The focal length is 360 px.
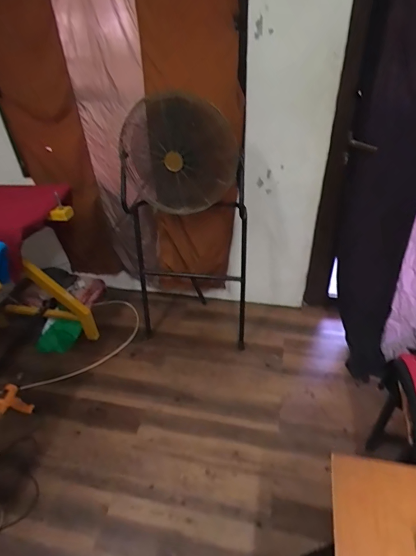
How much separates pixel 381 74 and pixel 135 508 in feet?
6.478

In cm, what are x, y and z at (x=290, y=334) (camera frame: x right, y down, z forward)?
(47.9, 32.8, 209.2)

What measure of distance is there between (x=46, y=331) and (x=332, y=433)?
1517 mm

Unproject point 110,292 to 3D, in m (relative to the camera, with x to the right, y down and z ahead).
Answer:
(-0.629, 0.094, 2.326)

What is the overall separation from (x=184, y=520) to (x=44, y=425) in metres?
0.783

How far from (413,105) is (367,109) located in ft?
0.788

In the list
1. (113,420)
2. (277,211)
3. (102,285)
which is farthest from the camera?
(102,285)

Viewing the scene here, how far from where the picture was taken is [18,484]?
4.736 ft

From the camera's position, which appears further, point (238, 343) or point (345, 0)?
point (238, 343)

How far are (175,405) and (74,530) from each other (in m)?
0.614

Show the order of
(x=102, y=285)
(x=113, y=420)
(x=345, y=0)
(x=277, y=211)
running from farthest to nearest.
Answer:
(x=102, y=285) → (x=277, y=211) → (x=113, y=420) → (x=345, y=0)

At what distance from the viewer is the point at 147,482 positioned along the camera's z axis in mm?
1462

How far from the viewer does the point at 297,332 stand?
209.7 centimetres

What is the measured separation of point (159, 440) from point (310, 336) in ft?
3.306

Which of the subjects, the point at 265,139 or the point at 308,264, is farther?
the point at 308,264

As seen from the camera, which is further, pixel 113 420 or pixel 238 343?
pixel 238 343

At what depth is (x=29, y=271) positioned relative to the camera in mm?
1747

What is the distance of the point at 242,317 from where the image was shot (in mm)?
2132

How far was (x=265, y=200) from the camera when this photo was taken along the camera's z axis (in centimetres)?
190.1

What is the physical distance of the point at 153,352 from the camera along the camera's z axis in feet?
6.495

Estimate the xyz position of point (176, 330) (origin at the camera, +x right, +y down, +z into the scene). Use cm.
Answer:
(-18.6, 30.7, 211.1)

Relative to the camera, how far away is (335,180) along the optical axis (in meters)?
1.779

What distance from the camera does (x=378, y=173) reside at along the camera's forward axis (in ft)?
5.916
